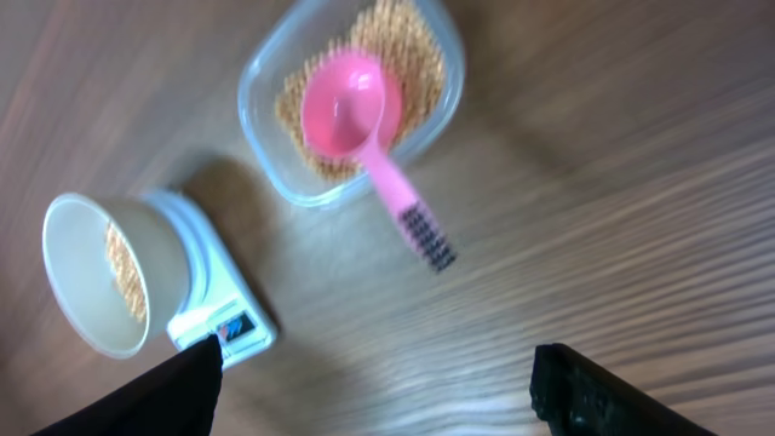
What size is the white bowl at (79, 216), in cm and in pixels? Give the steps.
Physical size: about 16.1 cm
Edges: (61, 195), (162, 330)
Apparent size = sqrt((162 - 61)^2 + (330 - 195)^2) = 169 px
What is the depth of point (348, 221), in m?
0.359
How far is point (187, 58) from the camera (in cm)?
39.9
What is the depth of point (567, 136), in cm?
26.4
